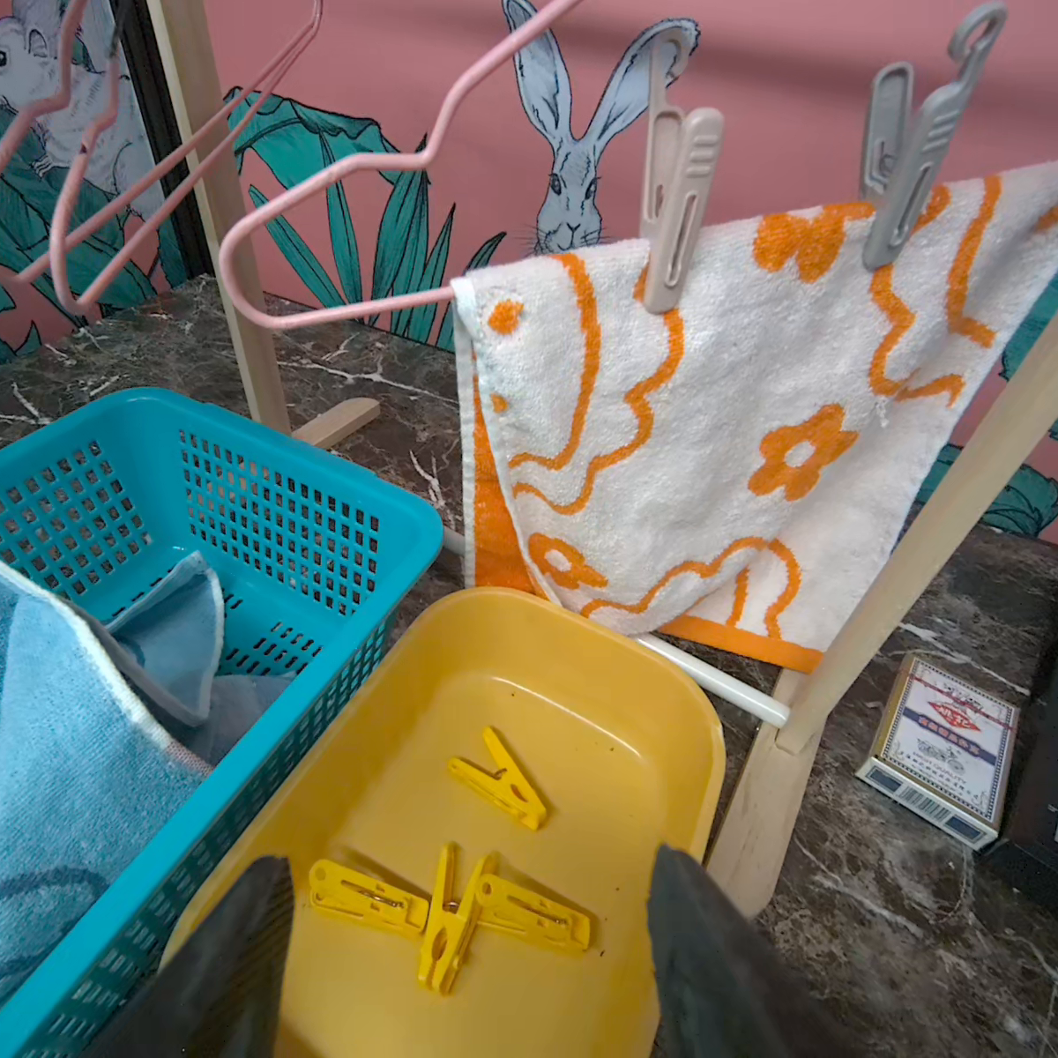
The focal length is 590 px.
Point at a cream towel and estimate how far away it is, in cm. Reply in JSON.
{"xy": [702, 453], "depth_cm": 26.4}
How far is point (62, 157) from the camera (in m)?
0.663
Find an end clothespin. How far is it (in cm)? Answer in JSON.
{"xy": [684, 137], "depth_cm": 18.3}
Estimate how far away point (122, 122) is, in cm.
70.9
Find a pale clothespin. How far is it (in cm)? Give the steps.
Position in the image: (902, 152)
Opposite edges: (870, 106), (950, 141)
Size in the image = sqrt((950 - 870)^2 + (141 - 106)^2) = 87 px
Physical size: about 3.0 cm
Depth = focal length * physical size / size in the image = 590 * 3.0 / 87 = 20.3 cm
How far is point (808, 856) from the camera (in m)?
0.302
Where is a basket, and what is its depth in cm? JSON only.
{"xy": [149, 479], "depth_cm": 41.2}
